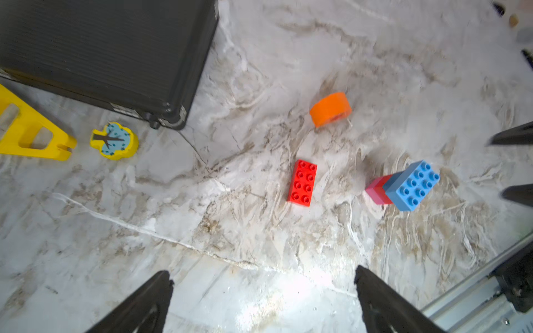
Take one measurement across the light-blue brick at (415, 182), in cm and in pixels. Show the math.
Real size ≈ 6.6 cm
Opposite edges: (394, 204), (431, 167)
Size in pixels = √((431 - 394)² + (204 - 167)²) = 52 px
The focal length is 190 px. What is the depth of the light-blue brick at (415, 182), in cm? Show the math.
Depth = focal length × real size / size in pixels = 190 × 6.6 / 52 = 24.1 cm
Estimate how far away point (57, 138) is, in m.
0.253
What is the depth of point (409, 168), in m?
0.265
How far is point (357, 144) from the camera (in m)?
0.332
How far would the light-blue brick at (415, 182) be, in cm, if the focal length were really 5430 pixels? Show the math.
Depth = focal length × real size / size in pixels = 5430 × 6.6 / 52 = 689.2 cm
